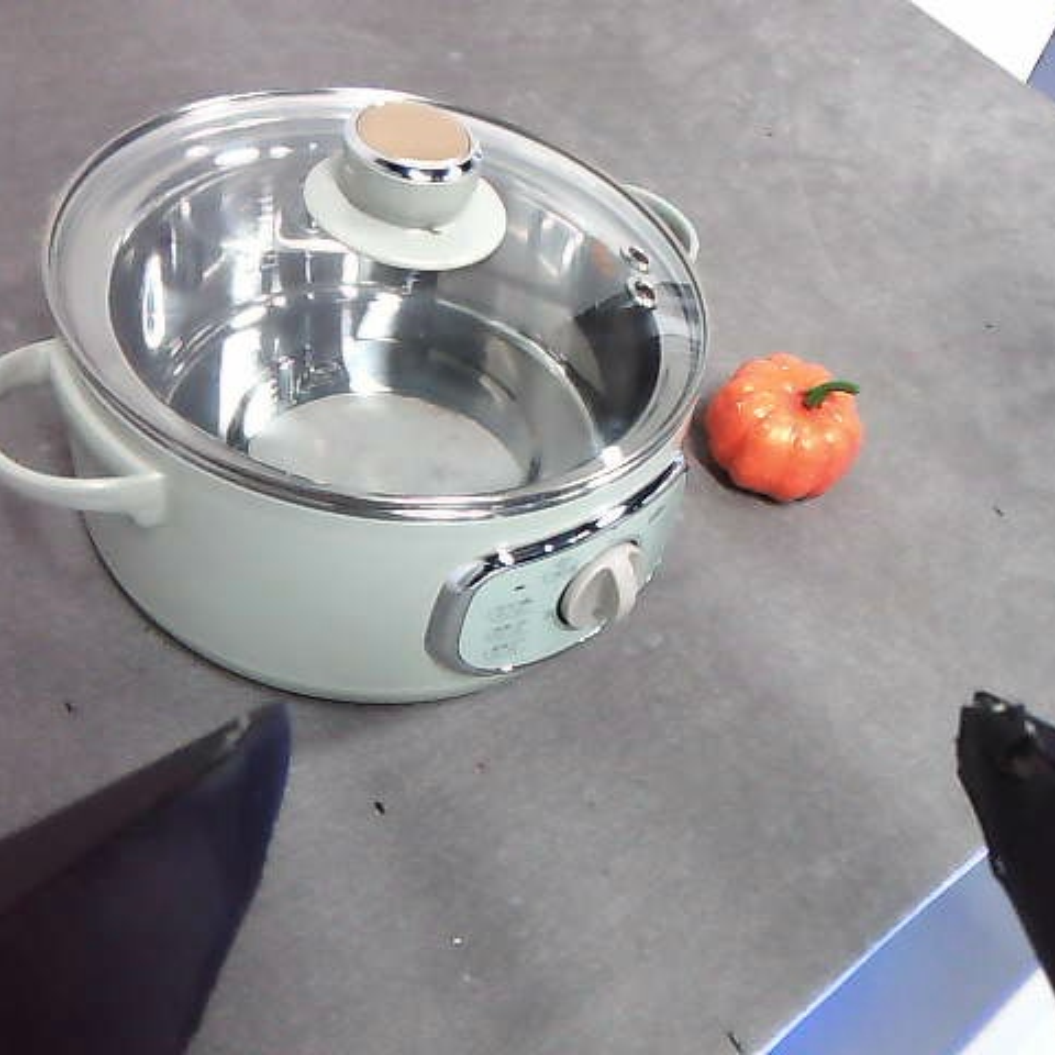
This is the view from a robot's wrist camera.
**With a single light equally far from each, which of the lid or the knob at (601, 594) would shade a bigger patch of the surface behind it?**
the lid

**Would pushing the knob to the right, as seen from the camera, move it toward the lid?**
no

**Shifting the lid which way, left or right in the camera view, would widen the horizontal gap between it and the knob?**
left

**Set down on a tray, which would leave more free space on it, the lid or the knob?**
the knob

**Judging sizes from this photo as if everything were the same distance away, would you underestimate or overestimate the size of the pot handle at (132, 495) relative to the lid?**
overestimate

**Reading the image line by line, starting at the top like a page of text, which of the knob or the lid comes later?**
the knob

